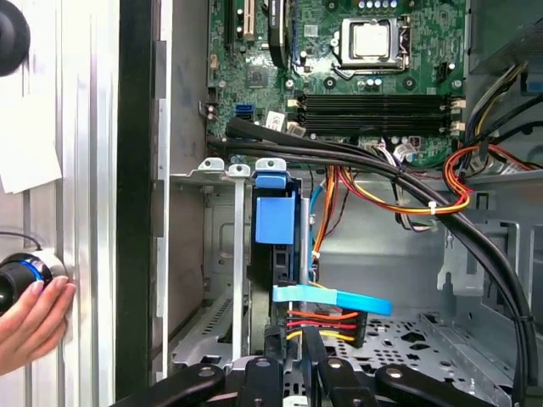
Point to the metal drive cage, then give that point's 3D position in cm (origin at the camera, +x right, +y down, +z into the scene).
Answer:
[216, 253], at (-5.7, 4.8, 34.9)

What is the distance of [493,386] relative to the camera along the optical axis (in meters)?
0.202

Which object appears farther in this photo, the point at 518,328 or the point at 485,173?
the point at 485,173

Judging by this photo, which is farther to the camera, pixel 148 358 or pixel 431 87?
pixel 431 87

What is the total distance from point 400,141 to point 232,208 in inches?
6.95

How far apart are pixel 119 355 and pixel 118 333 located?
12 millimetres

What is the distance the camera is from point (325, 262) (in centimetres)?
34.4

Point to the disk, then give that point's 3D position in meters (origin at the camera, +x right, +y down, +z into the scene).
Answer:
[273, 270], at (0.001, 0.036, 0.195)

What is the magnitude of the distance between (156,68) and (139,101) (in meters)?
0.021

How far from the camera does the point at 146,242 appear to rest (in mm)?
179

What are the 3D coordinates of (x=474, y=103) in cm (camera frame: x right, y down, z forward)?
(19.7, -10.1, 32.2)

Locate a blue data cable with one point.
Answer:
[335,298]

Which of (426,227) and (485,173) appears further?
(485,173)

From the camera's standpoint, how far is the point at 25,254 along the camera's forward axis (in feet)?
1.167

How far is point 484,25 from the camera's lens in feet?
0.975

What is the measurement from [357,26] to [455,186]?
6.92 inches

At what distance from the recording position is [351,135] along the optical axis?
0.316m

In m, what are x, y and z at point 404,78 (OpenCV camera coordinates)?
(0.127, -0.124, 0.319)

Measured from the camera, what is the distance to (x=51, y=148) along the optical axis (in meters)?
0.365

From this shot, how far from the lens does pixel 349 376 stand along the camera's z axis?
3.97 inches
